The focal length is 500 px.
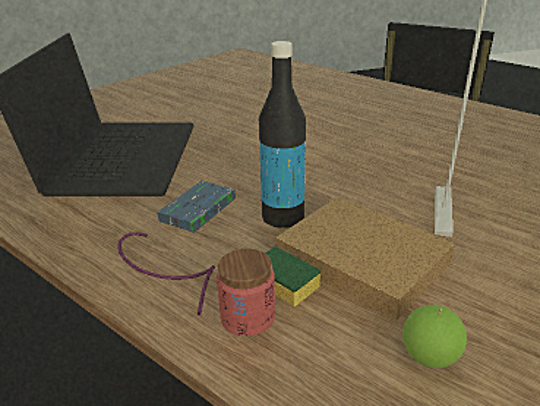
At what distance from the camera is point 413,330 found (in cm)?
57.4

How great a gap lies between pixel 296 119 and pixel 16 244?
1.645ft

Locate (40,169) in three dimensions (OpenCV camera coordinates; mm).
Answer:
(-432, -62, 971)

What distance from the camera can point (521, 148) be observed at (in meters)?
1.124

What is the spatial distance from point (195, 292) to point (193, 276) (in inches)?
1.27

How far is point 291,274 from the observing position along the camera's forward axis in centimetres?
70.4

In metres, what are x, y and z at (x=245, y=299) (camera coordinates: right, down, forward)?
(-0.030, 0.119, 0.610)

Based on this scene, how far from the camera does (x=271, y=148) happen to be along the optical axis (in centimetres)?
79.3

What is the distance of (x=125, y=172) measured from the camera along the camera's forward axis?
1.031 meters

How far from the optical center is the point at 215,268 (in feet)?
2.535

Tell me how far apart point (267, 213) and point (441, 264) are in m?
0.304

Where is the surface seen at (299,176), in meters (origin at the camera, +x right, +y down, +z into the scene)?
(0.049, -0.043, 0.826)

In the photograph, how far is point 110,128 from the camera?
1227mm

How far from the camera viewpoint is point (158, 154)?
1.099 m

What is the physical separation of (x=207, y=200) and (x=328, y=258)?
28.7 centimetres

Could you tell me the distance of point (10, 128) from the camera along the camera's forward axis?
2.969 ft
